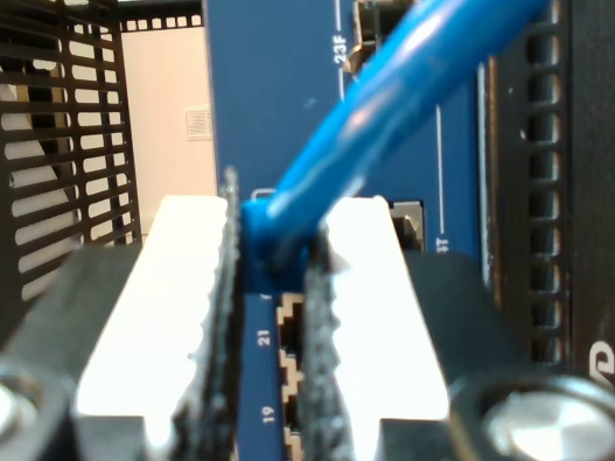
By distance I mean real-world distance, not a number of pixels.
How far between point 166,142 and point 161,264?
8.164 feet

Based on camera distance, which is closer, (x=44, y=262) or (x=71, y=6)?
(x=44, y=262)

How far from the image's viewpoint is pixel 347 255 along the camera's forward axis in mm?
92

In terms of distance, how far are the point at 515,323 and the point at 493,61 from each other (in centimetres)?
4.0

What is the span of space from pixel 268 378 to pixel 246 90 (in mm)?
50

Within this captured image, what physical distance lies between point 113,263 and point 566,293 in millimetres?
66

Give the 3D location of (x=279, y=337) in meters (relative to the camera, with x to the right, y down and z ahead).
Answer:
(-0.005, 0.019, 0.123)

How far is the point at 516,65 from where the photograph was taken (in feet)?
0.344

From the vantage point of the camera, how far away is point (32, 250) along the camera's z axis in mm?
365

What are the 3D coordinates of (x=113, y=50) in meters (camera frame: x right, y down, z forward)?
(-0.144, -0.133, 0.525)

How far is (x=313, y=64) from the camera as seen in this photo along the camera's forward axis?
0.380 ft

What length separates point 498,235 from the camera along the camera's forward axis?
0.109m

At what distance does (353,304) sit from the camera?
8.1cm

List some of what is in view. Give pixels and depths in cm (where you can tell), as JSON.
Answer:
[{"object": "cable", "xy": [425, 74]}, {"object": "network switch", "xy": [274, 74], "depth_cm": 11.6}]

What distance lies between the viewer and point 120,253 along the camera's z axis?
0.091 metres

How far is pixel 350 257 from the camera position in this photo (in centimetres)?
9.1

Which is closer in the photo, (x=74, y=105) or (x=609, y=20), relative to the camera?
(x=609, y=20)

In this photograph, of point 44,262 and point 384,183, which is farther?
point 44,262
